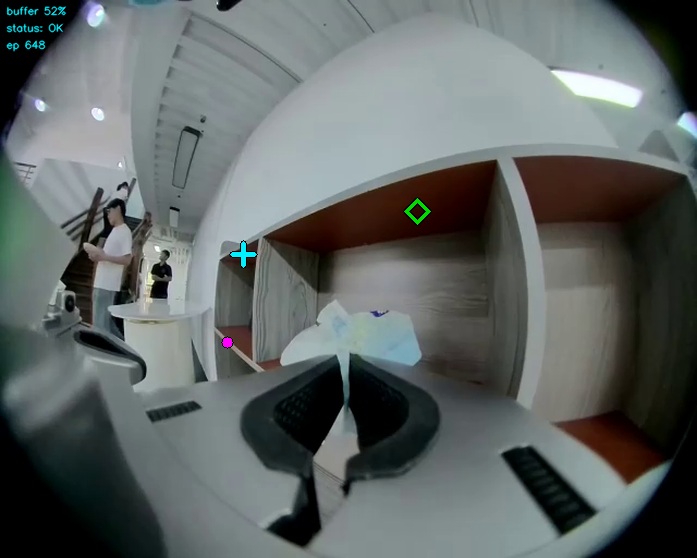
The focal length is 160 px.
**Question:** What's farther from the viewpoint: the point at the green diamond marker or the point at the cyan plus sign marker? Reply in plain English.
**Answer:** The point at the cyan plus sign marker lies farther out.

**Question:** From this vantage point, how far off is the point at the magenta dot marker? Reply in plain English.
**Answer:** Approximately 31.2 cm.

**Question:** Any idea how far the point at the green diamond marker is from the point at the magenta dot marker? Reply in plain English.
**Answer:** Somewhere around 44.5 cm.

